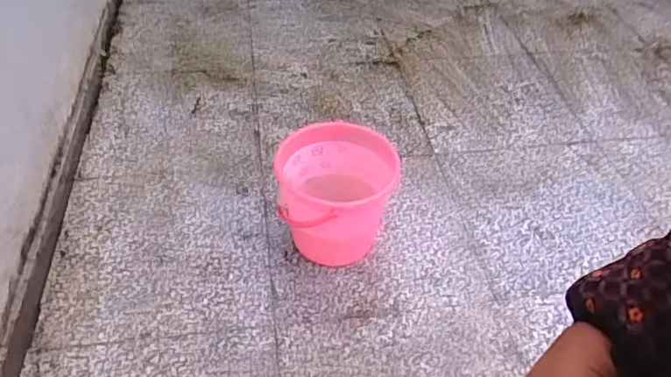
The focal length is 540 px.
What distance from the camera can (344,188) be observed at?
1569mm

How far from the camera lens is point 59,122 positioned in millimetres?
1632

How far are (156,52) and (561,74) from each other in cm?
170.8

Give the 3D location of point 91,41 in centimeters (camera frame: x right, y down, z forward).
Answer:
(-91.7, -55.2, 202.3)

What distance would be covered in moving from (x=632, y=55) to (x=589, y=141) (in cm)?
79.6

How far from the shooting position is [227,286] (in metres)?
1.46

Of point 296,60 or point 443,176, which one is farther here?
point 296,60

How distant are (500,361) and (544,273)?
1.082ft

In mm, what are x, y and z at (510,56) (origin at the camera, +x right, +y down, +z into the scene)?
(782, -590, 2407)

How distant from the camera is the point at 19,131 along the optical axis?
1388 millimetres

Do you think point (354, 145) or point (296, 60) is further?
point (296, 60)

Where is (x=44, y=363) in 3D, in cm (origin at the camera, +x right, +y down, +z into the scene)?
(-69.1, 41.5, 127.7)

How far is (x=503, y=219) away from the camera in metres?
1.68

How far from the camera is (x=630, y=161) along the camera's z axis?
189.5 cm

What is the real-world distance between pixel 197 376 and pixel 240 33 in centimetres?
160.4

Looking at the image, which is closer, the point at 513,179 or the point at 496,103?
the point at 513,179

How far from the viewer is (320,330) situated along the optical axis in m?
1.37

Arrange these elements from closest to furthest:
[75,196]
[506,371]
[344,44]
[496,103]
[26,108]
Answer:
[506,371] → [26,108] → [75,196] → [496,103] → [344,44]

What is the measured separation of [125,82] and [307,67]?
725 millimetres

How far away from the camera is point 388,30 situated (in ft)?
8.45

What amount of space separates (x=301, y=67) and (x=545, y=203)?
1114 millimetres

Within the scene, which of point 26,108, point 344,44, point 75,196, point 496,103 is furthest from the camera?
point 344,44

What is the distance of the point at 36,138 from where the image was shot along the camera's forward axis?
1.49 m
